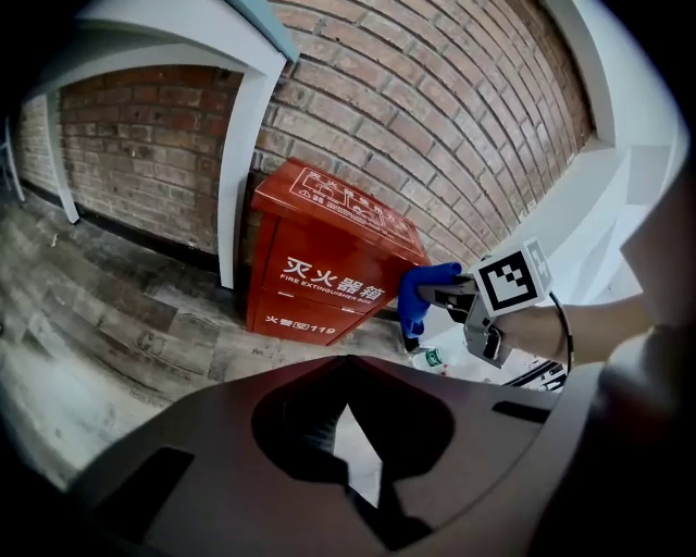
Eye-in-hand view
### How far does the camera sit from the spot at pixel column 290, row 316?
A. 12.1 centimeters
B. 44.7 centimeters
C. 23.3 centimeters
B. 44.7 centimeters

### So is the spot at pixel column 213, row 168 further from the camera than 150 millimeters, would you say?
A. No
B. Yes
B. Yes

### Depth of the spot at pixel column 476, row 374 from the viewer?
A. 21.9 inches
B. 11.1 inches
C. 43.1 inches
C. 43.1 inches

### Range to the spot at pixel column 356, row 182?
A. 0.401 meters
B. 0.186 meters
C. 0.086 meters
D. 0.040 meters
A. 0.401 meters

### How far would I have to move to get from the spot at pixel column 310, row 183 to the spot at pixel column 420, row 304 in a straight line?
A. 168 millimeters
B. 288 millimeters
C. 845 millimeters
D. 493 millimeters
B. 288 millimeters

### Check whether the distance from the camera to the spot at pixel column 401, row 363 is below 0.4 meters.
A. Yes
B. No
B. No

